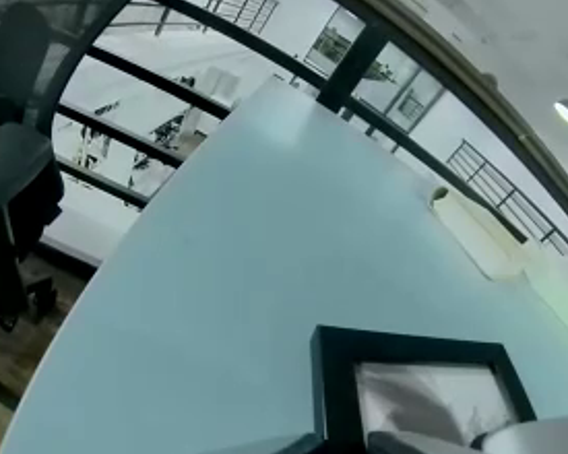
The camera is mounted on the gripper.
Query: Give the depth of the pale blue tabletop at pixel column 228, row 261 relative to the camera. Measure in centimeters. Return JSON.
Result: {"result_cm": 16}
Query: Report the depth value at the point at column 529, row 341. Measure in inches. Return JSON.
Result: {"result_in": 11}
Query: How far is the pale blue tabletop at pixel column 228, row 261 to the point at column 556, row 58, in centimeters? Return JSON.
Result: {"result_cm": 560}
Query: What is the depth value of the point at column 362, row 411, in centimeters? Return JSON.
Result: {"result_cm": 11}
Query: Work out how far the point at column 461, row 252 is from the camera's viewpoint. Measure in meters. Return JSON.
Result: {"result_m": 0.38}
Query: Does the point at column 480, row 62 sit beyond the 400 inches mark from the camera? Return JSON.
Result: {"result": false}
